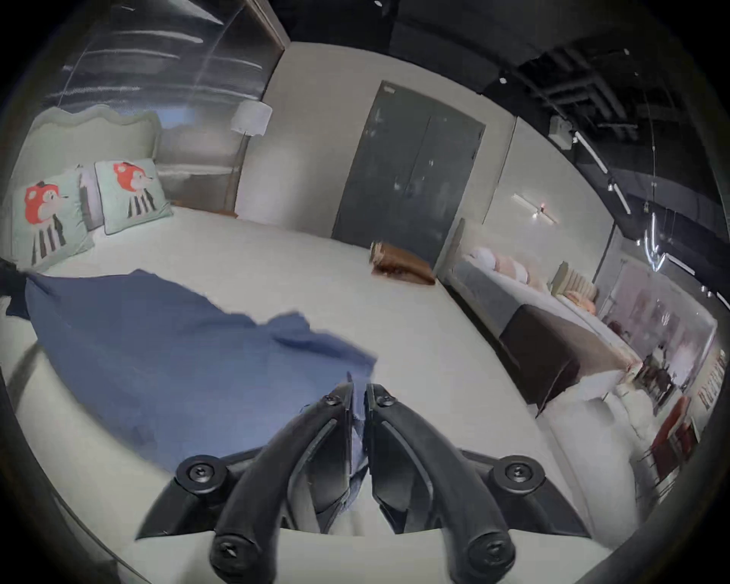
Query: Can you tell me which is farther away, the spot at [305, 166] or the spot at [343, 327]?
Result: spot at [305, 166]
Query: Camera distance of the spot at [329, 210] (meters)? Just the number.
Result: 2.51
Query: Estimate depth: the spot at [260, 165]. I need it in meters. Just the number.
Result: 2.18
Query: Tell me the distance between the camera and the spot at [443, 240]. I need it in meters. Just the number.
Result: 2.73
